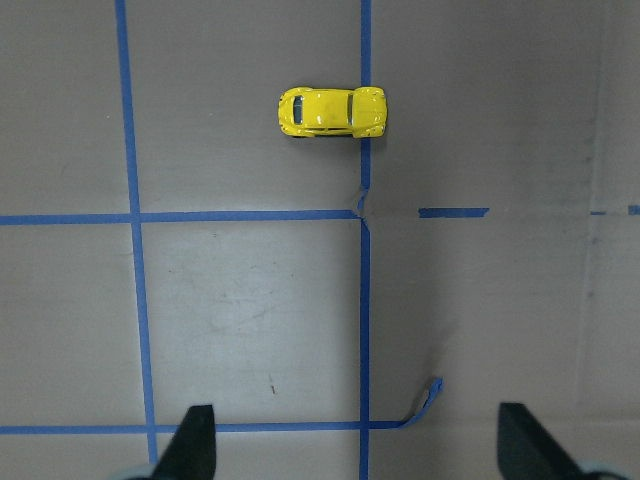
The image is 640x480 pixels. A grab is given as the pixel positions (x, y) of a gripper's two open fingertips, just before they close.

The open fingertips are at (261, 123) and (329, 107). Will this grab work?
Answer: No

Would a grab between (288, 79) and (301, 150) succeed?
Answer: Yes

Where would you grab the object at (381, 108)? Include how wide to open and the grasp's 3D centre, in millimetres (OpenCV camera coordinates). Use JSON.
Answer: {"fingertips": [[332, 82], [332, 146]], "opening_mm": 62, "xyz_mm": [9, -125, 463]}

